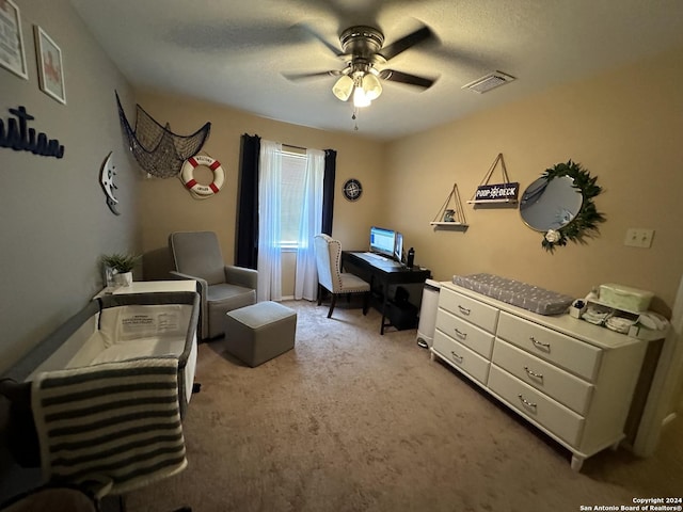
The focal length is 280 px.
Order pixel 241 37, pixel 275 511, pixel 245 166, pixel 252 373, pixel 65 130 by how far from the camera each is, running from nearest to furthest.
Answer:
pixel 275 511 < pixel 65 130 < pixel 241 37 < pixel 252 373 < pixel 245 166

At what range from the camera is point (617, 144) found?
5.75 ft

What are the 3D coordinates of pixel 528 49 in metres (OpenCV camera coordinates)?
(1.12, -1.23, 1.65)

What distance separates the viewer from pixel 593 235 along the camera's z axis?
1865 mm

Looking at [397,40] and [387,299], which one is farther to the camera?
[387,299]

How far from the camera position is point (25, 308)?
3.66 ft

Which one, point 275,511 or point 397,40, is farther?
point 397,40

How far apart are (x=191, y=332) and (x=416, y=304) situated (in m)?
2.76

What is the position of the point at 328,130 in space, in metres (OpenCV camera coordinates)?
(-0.18, -1.67, 3.67)

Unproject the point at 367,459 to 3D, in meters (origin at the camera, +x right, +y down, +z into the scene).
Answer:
(0.14, 1.10, 1.49)

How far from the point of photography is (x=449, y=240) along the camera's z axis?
9.96 ft

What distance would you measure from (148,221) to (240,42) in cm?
212

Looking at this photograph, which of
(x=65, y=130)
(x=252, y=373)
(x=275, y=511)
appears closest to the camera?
(x=275, y=511)

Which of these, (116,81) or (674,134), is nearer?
(674,134)

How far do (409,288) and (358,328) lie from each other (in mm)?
883

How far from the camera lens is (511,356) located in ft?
6.02

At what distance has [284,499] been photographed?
1259 mm

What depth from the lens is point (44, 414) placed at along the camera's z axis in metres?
0.81

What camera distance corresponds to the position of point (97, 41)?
72.2 inches

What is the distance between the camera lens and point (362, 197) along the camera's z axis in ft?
13.3

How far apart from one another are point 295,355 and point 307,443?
3.07 ft

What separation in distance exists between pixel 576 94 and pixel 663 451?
2357 mm

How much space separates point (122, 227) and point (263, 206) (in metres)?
1.45
